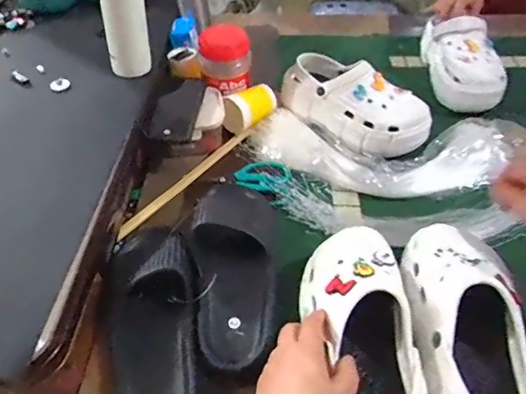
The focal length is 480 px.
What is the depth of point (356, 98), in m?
0.75
